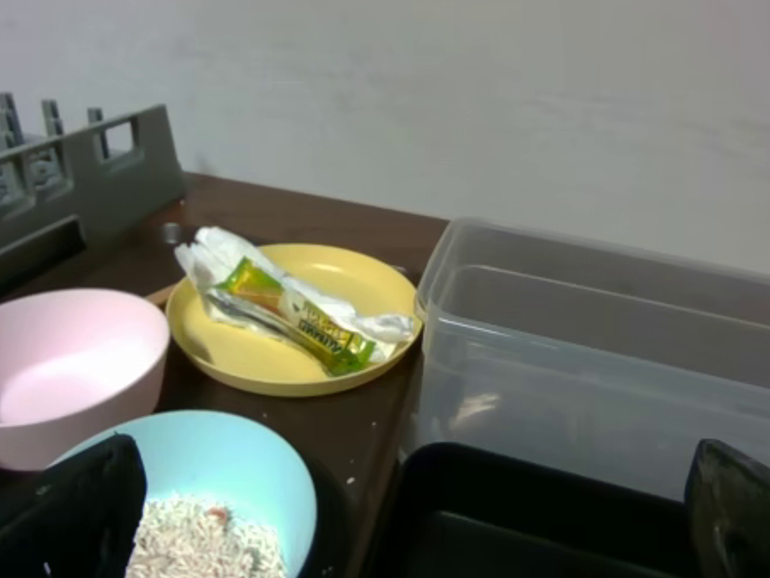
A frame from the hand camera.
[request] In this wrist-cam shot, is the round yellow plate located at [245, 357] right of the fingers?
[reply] no
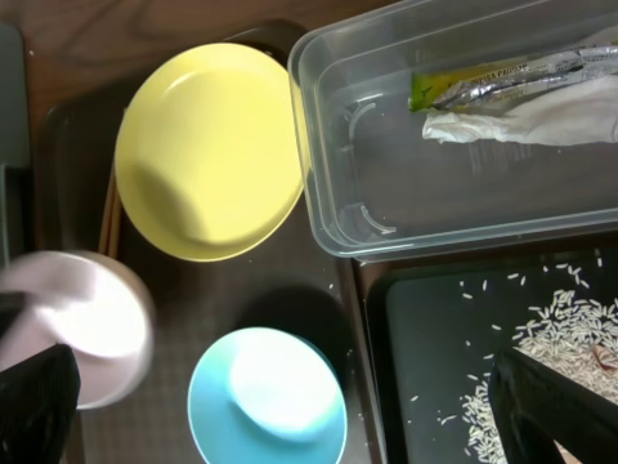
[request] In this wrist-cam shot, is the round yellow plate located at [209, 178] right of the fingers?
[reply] no
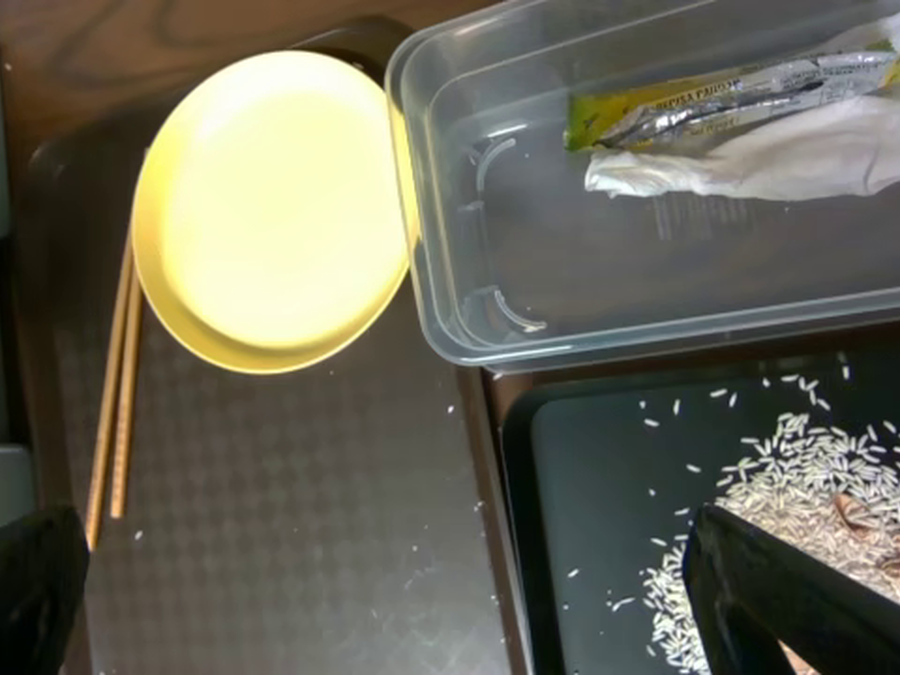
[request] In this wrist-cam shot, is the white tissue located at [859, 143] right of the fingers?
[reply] yes
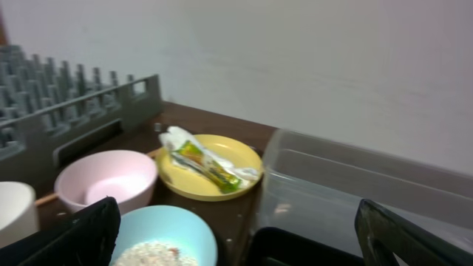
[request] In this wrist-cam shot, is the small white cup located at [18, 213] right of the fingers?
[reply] no
